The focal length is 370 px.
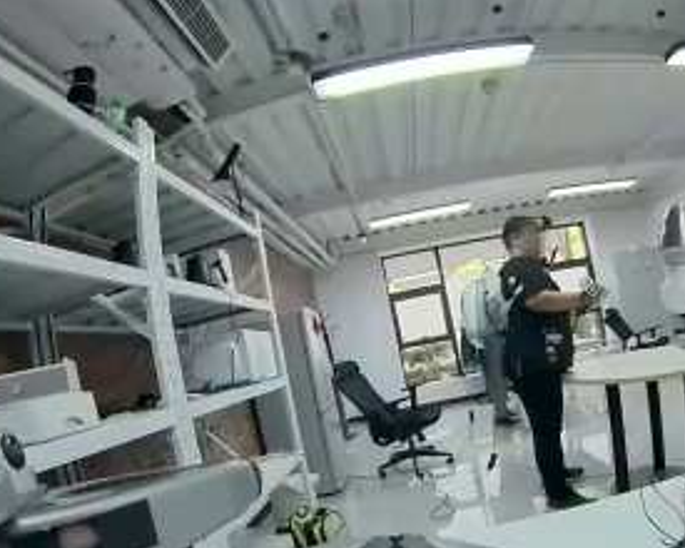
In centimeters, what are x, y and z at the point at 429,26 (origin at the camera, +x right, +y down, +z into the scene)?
(49.1, -157.4, 219.6)

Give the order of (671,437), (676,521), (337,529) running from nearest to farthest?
(676,521) → (337,529) → (671,437)

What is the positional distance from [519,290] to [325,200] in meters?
2.832

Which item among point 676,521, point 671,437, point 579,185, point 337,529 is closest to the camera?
point 676,521

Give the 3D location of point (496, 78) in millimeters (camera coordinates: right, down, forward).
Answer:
(1127, -1550, 2683)

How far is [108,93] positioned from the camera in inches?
72.33

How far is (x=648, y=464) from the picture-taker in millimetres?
1694

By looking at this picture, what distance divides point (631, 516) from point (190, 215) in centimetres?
187.1

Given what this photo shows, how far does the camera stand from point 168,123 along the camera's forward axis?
2.088 meters

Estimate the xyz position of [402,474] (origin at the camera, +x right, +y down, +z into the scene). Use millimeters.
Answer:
(467, 1652, 2810)

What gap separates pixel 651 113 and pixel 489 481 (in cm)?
383.2

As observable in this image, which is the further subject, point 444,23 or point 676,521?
point 444,23

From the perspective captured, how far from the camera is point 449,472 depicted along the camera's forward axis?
8.627ft

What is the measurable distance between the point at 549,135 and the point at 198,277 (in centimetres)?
363.4

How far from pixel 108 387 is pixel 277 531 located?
1237mm

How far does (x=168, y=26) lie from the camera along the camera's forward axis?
5.324ft

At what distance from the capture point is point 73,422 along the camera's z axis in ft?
2.413

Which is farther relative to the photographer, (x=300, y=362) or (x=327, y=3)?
(x=300, y=362)

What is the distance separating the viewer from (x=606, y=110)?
120.47 inches

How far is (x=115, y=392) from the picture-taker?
1669 millimetres

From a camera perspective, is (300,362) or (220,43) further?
(300,362)

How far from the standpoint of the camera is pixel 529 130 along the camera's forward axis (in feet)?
11.314

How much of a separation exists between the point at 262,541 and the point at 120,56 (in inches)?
100.95
